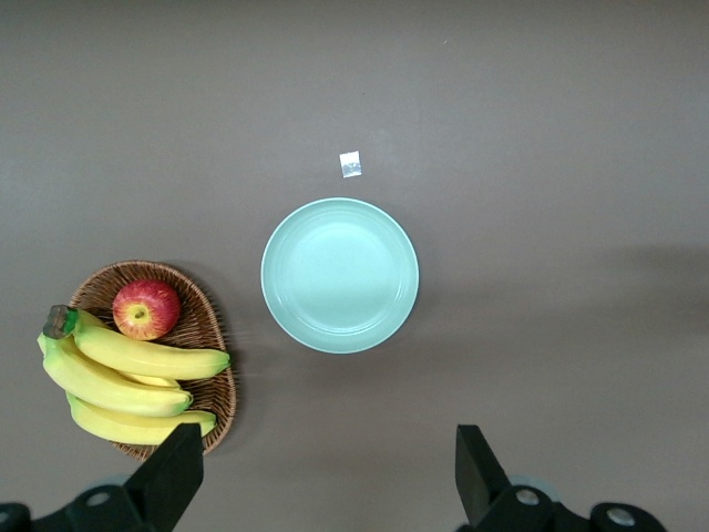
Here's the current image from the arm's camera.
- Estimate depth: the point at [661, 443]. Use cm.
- Somewhere near 57.8 cm.
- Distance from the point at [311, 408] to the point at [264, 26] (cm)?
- Around 49.8 cm, point to point.
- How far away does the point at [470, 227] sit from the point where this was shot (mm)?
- Maybe 548 mm.
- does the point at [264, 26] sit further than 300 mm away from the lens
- Yes.
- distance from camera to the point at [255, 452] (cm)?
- That's 60.6 cm.
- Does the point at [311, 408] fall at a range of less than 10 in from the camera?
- No.
